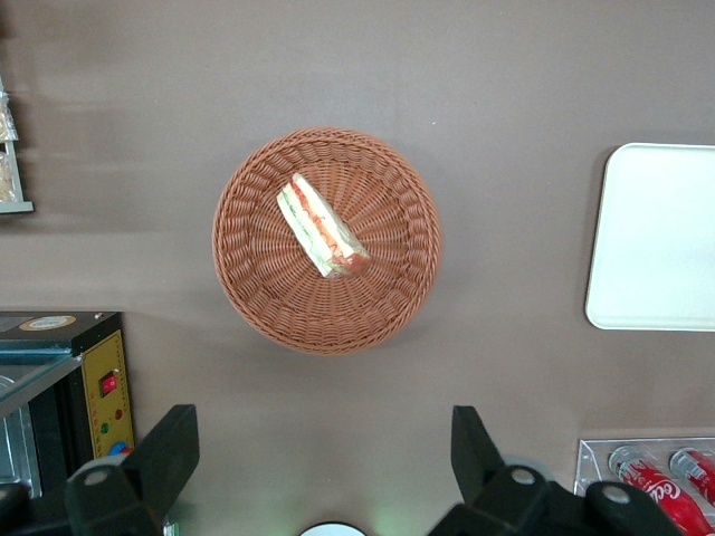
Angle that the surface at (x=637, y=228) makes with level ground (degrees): 0 degrees
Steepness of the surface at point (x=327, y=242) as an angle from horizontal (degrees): 40 degrees
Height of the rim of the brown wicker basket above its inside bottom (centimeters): 4.4 cm
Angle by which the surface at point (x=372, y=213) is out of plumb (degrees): 89 degrees
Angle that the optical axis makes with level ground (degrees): 79 degrees
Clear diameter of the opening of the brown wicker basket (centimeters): 27.3 cm
